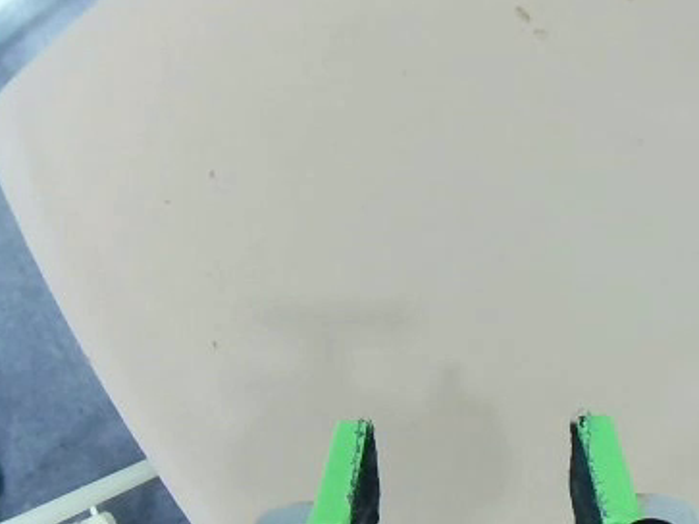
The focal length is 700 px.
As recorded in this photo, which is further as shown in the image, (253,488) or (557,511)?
(253,488)

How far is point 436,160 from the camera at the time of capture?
14.10 inches

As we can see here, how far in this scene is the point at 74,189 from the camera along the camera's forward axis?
0.405m

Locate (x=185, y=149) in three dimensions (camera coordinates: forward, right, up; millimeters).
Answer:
(389, -94, 64)

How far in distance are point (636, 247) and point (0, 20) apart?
157.8 cm

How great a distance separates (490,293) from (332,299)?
83 mm

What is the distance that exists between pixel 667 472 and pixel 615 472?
0.819 feet

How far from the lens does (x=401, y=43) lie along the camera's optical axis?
362 mm

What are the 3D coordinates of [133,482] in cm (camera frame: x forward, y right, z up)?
(120.5, -40.6, -39.9)

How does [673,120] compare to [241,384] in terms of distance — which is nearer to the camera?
[673,120]

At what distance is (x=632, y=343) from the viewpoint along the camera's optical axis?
0.335 m

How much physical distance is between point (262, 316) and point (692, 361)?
0.230 metres

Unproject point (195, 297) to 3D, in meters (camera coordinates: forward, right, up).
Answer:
(0.387, -0.087, -0.020)

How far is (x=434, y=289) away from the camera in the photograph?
35.8cm

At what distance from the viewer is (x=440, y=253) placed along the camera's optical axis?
14.07 inches

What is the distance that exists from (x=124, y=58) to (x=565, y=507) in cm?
36.1

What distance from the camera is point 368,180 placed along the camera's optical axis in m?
0.366

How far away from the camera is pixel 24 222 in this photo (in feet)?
1.360

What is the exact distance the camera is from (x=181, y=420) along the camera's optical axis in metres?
0.389

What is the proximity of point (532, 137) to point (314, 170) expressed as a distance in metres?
0.116
